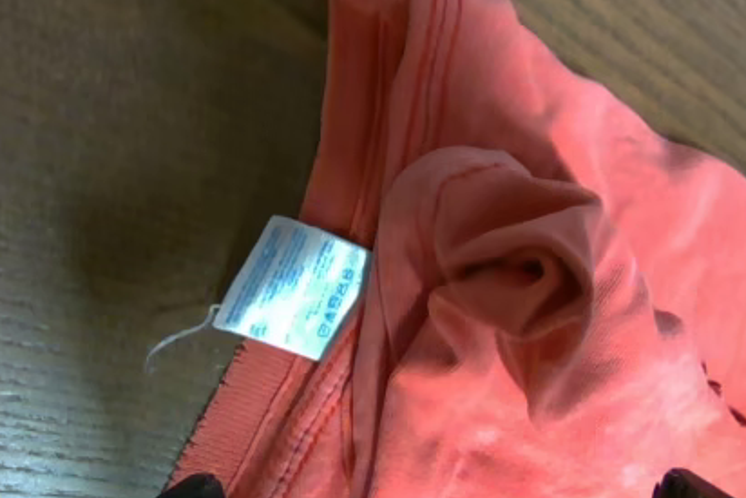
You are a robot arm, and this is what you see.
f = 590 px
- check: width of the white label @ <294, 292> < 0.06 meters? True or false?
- true
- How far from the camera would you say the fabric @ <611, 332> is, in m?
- 0.143 meters
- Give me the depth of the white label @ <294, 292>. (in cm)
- 14.8 centimeters
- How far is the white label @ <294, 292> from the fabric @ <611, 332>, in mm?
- 79 millimeters
